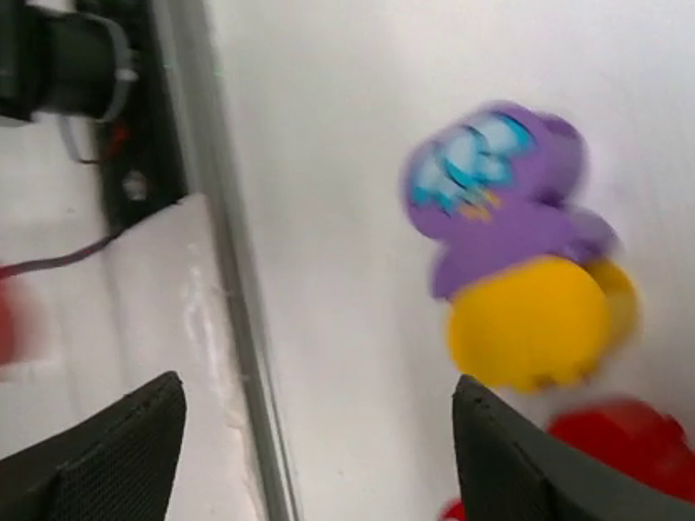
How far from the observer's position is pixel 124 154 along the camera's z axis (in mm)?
451

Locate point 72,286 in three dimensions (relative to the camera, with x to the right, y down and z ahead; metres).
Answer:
(-0.222, 0.021, 0.527)

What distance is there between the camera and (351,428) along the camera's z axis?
32.5 cm

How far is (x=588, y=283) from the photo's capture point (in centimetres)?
21.2

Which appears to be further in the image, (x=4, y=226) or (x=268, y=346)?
(x=4, y=226)

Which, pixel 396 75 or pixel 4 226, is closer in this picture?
pixel 396 75

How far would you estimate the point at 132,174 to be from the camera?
17.48 inches

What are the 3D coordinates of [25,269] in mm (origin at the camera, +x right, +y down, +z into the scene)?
(-292, 9, 590)

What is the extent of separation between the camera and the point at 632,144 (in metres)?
0.232

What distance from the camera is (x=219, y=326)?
39.3cm

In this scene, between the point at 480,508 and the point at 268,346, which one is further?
the point at 268,346

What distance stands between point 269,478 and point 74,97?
0.856ft

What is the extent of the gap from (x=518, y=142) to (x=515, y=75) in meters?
0.048

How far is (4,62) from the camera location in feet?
1.168

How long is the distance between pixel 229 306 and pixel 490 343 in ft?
0.645

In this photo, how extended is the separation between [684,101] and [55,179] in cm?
47.2

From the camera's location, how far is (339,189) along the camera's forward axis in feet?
1.074

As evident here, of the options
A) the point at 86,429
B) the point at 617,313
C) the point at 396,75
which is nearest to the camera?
the point at 86,429

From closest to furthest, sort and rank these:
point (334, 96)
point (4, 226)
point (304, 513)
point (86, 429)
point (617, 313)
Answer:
point (86, 429)
point (617, 313)
point (334, 96)
point (304, 513)
point (4, 226)

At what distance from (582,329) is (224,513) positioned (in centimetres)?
27.2

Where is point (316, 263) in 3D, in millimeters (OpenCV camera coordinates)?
(-16, 2, 340)

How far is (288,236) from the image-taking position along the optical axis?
0.354 m

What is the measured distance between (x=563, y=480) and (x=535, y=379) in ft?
0.474
